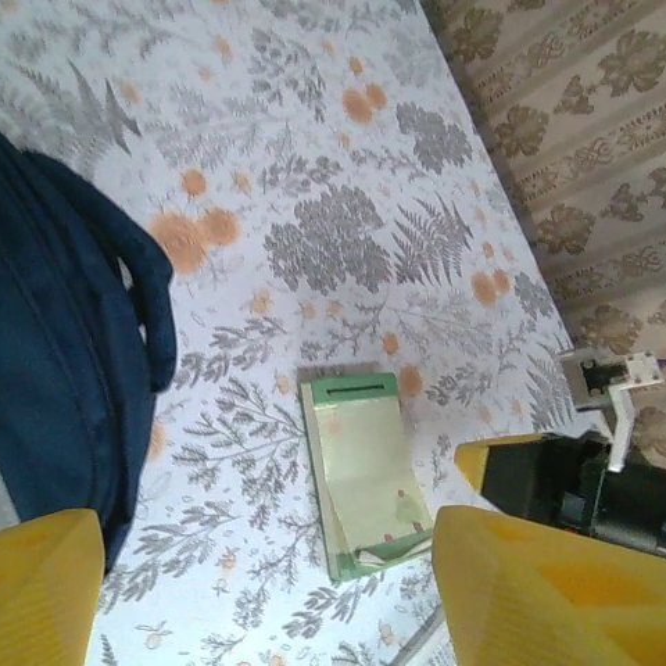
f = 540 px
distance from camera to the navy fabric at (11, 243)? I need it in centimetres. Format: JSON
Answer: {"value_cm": 23.5}
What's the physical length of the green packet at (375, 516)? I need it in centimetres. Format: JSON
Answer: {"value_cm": 13.9}
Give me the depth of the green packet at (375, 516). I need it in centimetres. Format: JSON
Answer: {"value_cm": 39.4}
